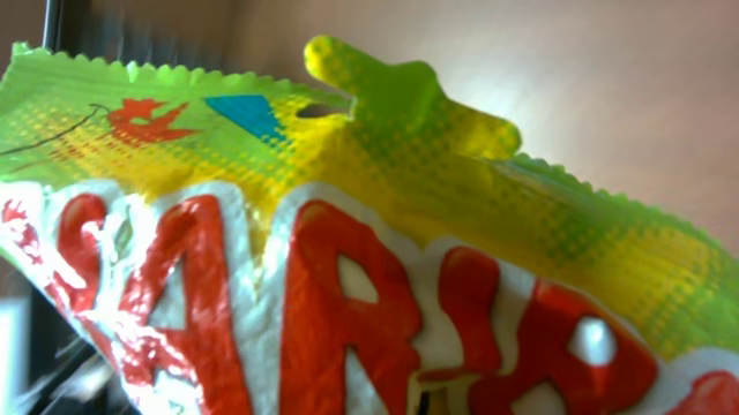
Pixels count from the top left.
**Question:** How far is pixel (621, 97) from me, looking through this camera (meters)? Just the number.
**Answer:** 0.243

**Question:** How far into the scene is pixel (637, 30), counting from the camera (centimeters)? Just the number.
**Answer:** 24.1

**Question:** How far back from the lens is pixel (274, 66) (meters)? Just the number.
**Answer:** 0.573

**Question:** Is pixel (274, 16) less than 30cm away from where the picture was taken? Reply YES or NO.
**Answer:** NO

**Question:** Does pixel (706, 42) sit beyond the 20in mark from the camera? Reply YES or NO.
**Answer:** NO

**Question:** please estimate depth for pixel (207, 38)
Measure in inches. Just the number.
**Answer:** 29.1

